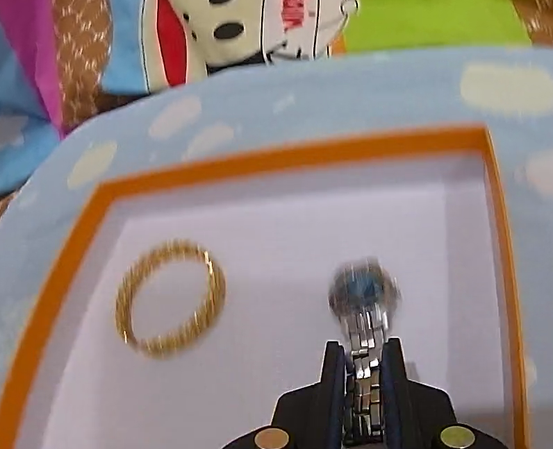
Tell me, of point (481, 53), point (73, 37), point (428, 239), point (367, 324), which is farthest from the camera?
point (73, 37)

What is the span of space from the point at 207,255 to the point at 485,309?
0.13 m

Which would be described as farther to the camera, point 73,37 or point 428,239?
point 73,37

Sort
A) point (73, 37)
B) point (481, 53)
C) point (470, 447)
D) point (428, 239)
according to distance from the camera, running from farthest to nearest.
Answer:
point (73, 37) → point (481, 53) → point (428, 239) → point (470, 447)

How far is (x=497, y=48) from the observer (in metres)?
0.26

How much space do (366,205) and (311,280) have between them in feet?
0.15

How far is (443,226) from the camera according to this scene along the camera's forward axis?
169 mm

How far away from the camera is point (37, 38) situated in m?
0.48

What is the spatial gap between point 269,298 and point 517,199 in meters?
0.12

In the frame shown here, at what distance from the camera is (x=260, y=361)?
15.8 cm

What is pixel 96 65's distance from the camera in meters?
0.43

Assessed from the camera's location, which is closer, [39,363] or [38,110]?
[39,363]

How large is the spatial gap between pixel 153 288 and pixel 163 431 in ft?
0.24

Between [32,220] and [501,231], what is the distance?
336 mm

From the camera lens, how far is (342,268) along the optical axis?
174 millimetres

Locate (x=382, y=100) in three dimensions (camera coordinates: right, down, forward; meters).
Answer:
(0.062, -0.076, 0.250)

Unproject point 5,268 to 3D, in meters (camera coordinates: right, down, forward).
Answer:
(-0.216, 0.029, 0.288)

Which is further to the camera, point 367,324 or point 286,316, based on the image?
point 286,316

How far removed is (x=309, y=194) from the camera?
0.689 ft

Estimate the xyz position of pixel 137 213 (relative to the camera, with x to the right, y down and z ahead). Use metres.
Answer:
(-0.083, -0.007, 0.248)

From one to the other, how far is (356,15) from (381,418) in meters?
0.33

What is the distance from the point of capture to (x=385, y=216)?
184 mm

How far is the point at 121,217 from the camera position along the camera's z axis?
0.25 meters
